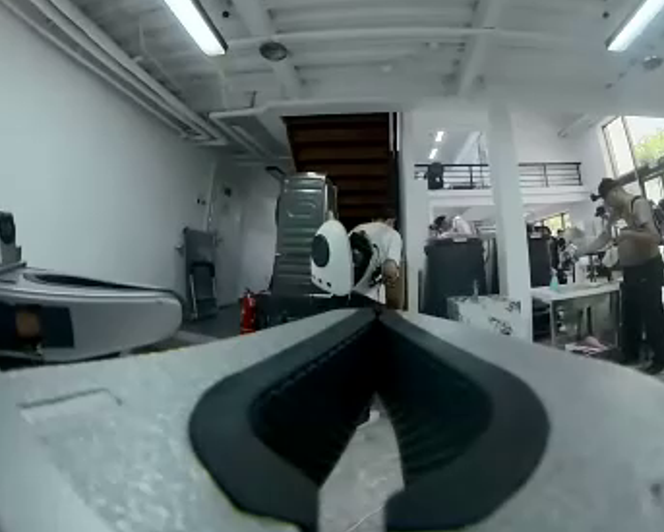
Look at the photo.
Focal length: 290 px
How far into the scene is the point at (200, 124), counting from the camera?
2.96 m
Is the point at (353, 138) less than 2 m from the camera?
no
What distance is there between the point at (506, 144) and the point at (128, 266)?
3.88 m
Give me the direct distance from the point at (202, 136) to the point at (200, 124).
0.49 m
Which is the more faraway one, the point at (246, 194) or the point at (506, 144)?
the point at (246, 194)
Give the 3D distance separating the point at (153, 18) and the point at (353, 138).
2.40 m
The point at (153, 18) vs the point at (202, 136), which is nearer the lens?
the point at (153, 18)
